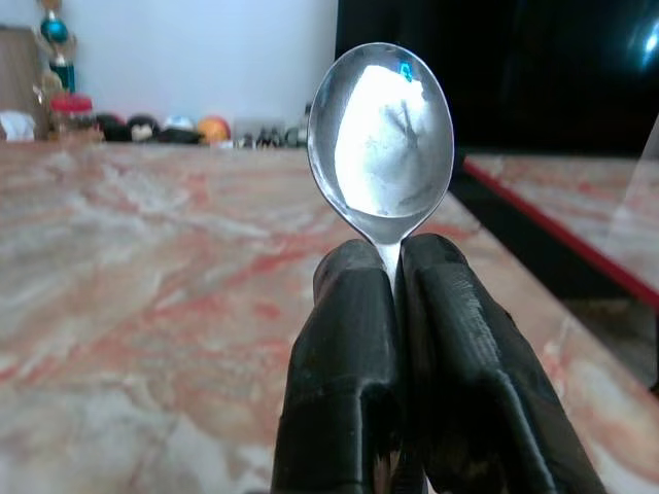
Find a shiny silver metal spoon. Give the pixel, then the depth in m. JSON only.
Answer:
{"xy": [382, 139], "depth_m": 0.115}

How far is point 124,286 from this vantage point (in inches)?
14.37

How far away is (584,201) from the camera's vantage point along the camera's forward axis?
68.3 centimetres

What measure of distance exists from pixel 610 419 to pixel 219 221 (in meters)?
0.418

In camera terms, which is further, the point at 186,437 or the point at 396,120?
the point at 186,437

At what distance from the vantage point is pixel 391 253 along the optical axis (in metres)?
0.101

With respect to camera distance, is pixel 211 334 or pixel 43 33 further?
pixel 43 33

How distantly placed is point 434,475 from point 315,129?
87mm

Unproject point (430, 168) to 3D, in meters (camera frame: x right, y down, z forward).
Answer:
(0.028, -0.020, 0.113)

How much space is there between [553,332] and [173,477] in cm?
30.5

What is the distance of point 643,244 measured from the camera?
1.738 feet

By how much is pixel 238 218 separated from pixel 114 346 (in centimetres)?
24.9

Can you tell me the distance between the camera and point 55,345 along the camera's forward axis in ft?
0.956

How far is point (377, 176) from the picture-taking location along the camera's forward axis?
0.371 feet

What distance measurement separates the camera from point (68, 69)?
1.244 meters

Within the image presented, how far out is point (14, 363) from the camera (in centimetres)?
27.4

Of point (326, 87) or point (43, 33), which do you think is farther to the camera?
point (43, 33)

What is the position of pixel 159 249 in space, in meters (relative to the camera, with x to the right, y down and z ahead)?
(-0.177, 0.008, 0.431)
